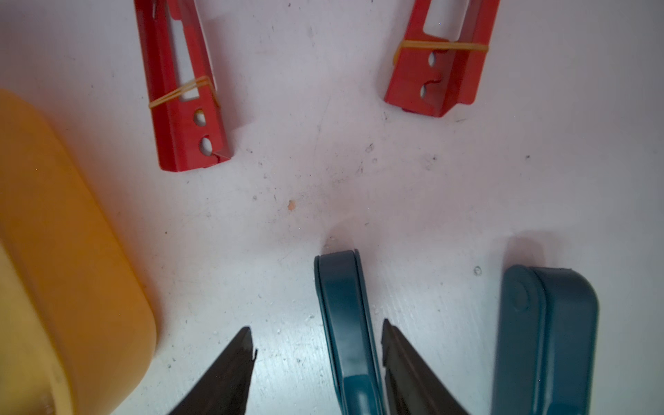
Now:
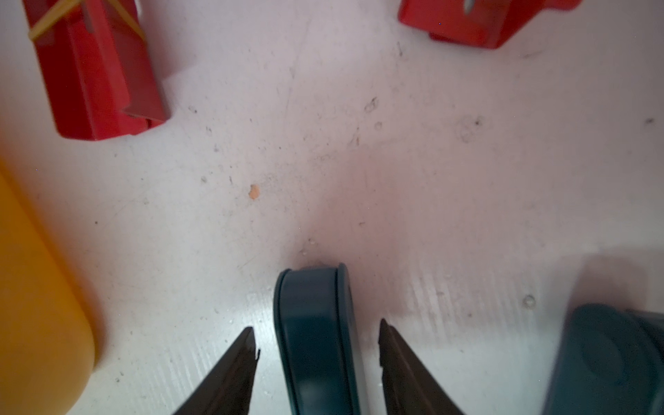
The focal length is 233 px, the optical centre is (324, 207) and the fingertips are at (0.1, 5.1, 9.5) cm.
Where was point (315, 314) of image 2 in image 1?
[343, 277]
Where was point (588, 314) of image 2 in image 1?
[510, 272]
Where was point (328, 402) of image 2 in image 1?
[354, 338]
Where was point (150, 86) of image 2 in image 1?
[222, 135]
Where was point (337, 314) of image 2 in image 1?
[358, 278]
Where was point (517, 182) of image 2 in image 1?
[461, 193]
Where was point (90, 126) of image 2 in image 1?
[175, 162]
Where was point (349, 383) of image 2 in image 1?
[367, 325]
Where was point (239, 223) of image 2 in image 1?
[280, 228]
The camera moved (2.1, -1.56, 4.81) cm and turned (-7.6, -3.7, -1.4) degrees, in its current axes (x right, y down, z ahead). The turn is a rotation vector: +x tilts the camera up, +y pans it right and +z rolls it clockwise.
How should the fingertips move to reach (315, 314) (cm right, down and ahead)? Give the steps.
In image 1: (343, 277)
Lens distortion: small
With the camera's turn undone = (343, 277) rotated by (7.6, 3.7, 1.4) degrees = (356, 245)
Disparity in y = 245 - 314 = -69 px
Pixels from centre = 245 - 207 = 38 px
Depth = (focal length * move down - pixels from centre * move ahead) / disparity = (233 * (-1.56) - 38 * 4.81) / (-69) = (-363.48 - 182.78) / (-69) = -546.26 / (-69) = 7.9 cm
Right of the camera: about -0.3 cm
Down from the camera: about 3.4 cm
From the fingertips = (right, down, depth) - fingertips = (-0.3, 3.4, 7.9) - (0.1, 5.1, 9.5) = (-0.4, -1.7, -1.6) cm
Would closing now pinch that exact spot? no
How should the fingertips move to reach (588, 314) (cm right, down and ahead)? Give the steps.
In image 1: (510, 272)
Lens distortion: small
With the camera's turn undone = (510, 272) rotated by (7.6, 3.7, 1.4) degrees = (528, 247)
Disparity in y = 247 - 314 = -67 px
Pixels from centre = 247 - 207 = 40 px
Depth = (focal length * move down - pixels from centre * move ahead) / disparity = (233 * (-1.56) - 40 * 4.81) / (-67) = (-363.48 - 192.4) / (-67) = -555.88 / (-67) = 8.3 cm
Right of the camera: about 9.4 cm
Down from the camera: about 3.6 cm
From the fingertips = (right, down, depth) - fingertips = (9.4, 3.6, 8.3) - (0.1, 5.1, 9.5) = (9.3, -1.5, -1.2) cm
Would closing now pinch that exact spot? no
